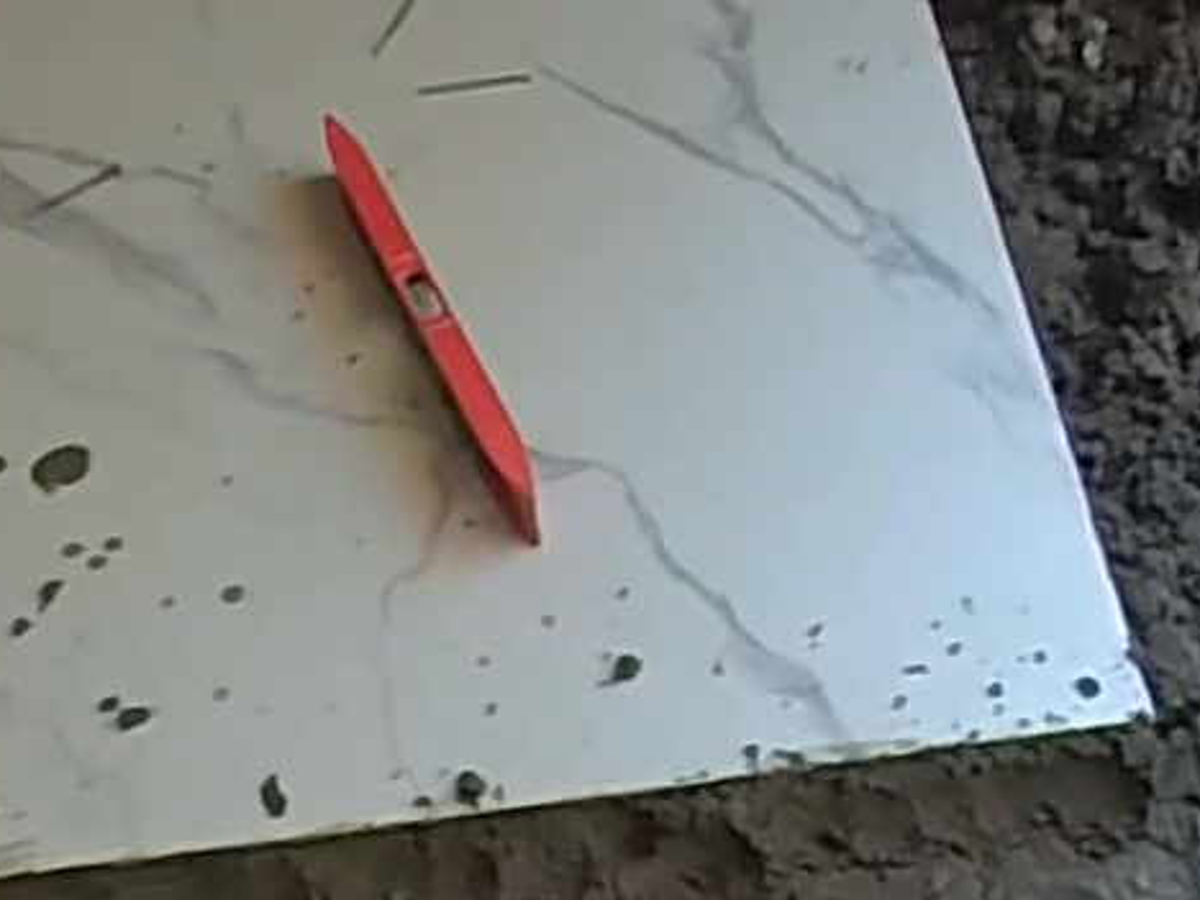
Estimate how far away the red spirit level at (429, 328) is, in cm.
68.0
